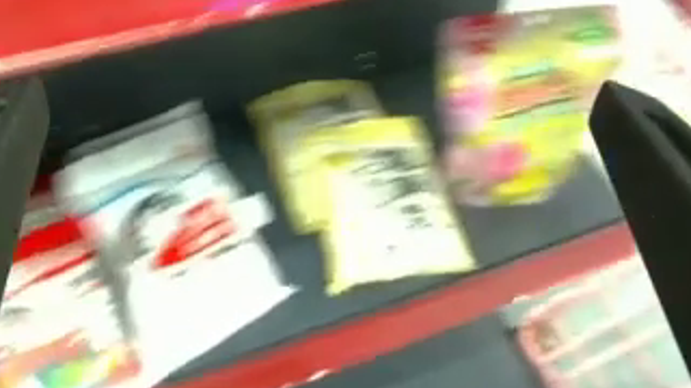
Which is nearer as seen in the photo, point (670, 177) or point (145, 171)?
point (670, 177)

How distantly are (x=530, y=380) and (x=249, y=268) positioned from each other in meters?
0.593

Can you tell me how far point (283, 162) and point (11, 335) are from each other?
0.309 m

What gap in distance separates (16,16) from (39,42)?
1.4 cm

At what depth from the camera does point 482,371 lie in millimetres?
1073

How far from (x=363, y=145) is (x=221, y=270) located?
8.26 inches

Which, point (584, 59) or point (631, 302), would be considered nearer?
point (584, 59)

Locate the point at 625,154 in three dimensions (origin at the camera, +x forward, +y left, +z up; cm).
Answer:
(12.4, -4.6, 0.7)

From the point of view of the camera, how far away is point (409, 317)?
68.1 centimetres

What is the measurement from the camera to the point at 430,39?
2.797ft

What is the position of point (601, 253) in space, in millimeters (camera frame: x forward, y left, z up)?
(755, -255, -59)

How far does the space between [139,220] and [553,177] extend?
408 millimetres

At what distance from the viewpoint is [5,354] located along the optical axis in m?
0.566

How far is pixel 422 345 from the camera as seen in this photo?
1.082 meters

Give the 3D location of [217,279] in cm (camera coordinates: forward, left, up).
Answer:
(62.8, 11.7, -7.6)

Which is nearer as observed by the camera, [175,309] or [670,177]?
[670,177]

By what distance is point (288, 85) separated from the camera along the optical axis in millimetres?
804

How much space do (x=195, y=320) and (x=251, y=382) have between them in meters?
0.077

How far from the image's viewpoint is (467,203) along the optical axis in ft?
2.422

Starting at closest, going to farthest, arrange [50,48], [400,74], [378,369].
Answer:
[50,48] < [400,74] < [378,369]

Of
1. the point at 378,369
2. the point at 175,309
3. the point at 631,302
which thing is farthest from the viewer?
the point at 631,302

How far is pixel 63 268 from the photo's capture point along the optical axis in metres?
0.596

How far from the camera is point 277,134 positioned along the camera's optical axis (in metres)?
0.756
